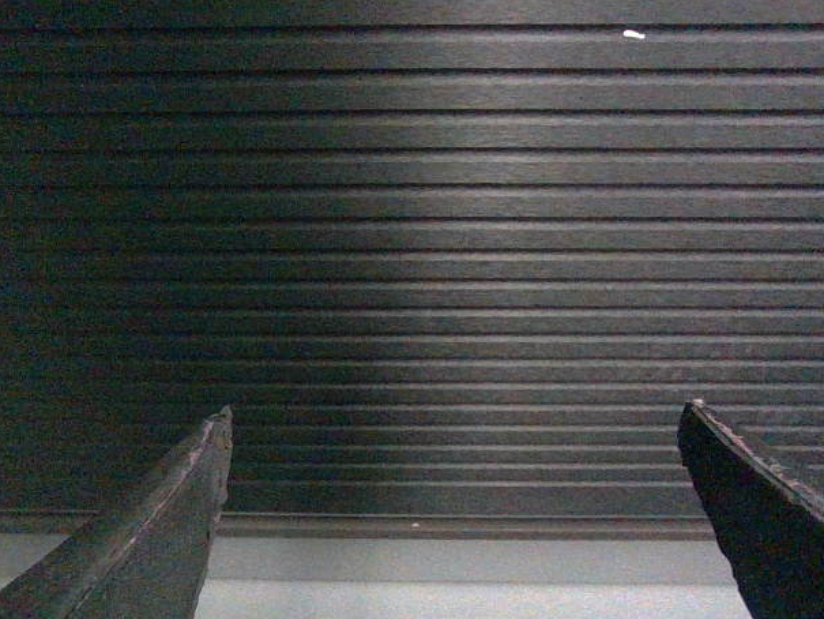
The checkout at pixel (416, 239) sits 27.3 centimetres from the gripper's fingertips.
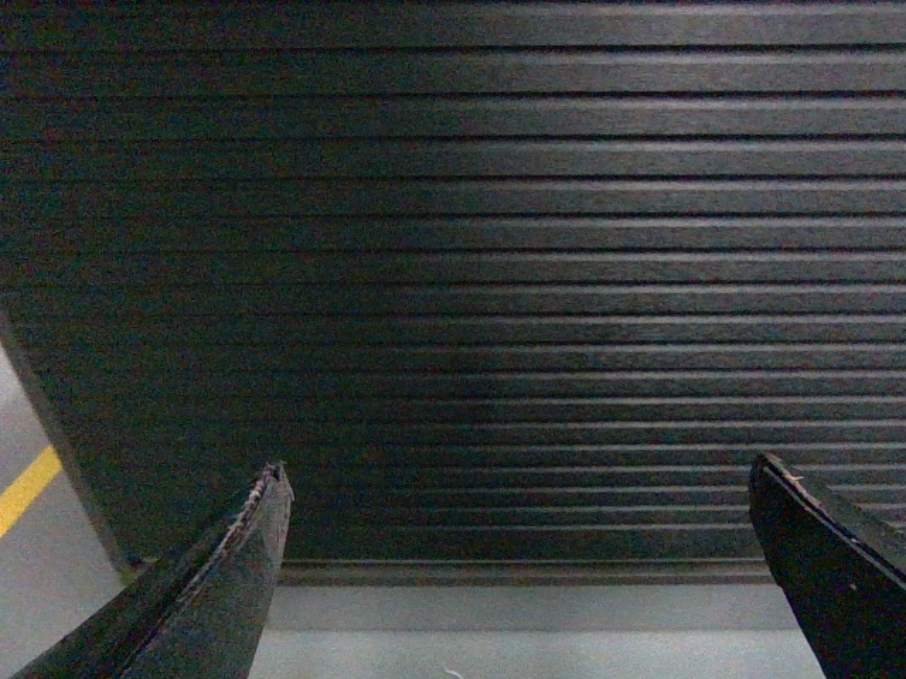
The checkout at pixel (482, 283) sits 28.8 centimetres from the gripper's fingertips.
